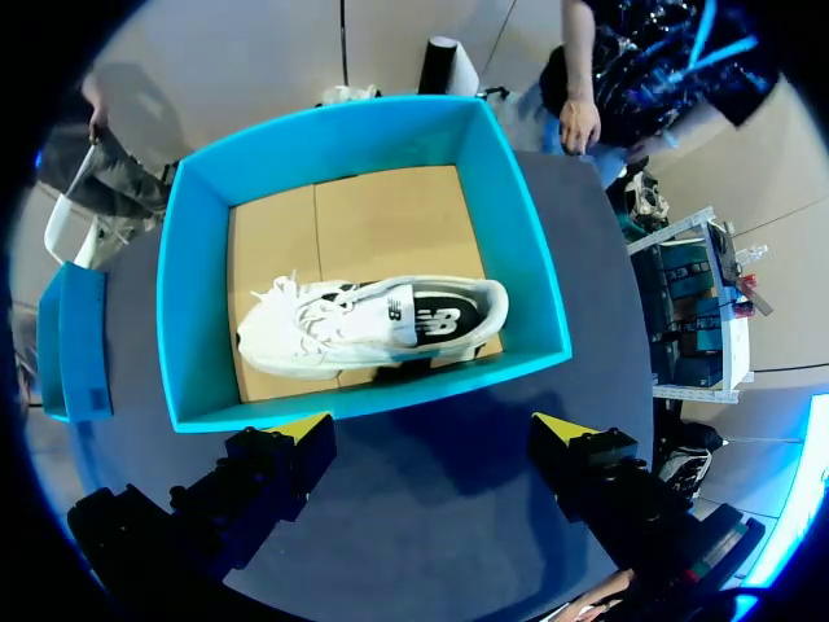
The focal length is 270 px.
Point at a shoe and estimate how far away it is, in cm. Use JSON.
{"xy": [315, 331], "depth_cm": 23.4}
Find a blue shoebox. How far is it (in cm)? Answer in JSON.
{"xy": [317, 145], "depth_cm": 26.0}
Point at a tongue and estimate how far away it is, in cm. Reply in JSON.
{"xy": [384, 318], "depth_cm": 22.7}
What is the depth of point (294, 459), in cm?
6.9
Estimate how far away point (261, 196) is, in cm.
31.1
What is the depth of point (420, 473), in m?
0.314
